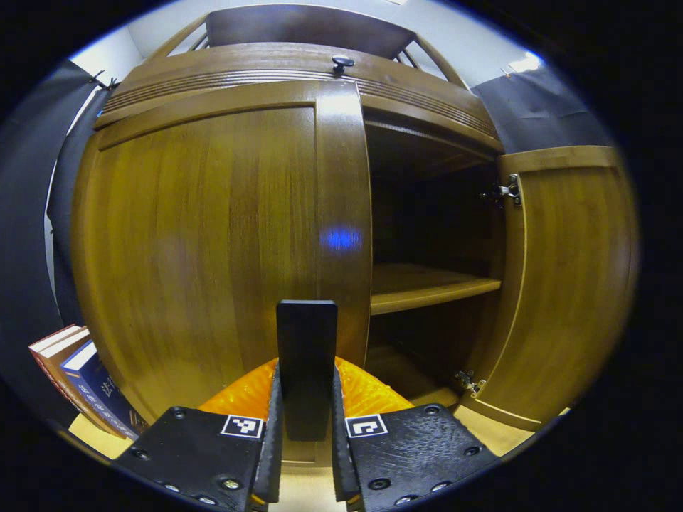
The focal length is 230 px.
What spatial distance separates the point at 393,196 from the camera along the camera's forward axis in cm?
57.5

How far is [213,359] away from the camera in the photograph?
0.143m

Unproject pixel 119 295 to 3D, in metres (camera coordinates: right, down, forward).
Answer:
(-0.188, 0.039, 0.123)

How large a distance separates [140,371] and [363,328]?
0.227m

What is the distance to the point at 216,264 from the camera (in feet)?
0.456

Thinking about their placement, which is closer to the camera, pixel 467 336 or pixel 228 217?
pixel 228 217

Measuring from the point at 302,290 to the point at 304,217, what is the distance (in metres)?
0.055

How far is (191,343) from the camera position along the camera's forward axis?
13.9cm

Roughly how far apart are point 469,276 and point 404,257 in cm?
23.8

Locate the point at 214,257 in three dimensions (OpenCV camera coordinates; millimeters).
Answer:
(-86, 1, 138)

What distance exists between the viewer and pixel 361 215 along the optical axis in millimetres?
151

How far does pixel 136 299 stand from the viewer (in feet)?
0.416

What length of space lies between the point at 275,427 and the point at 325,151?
17.9 cm

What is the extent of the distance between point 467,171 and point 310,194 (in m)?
0.328

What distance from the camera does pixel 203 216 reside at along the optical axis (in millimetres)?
135

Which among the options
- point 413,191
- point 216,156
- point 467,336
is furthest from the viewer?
point 413,191

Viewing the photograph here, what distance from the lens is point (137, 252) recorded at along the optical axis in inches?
4.93

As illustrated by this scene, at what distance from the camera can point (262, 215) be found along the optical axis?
0.142 meters

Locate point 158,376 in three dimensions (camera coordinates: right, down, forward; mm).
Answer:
(-169, 133, 134)

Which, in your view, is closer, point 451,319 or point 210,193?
point 210,193

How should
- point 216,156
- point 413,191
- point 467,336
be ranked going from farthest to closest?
point 413,191, point 467,336, point 216,156

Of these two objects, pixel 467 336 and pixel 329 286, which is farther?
pixel 467 336

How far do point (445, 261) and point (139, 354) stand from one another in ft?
1.617
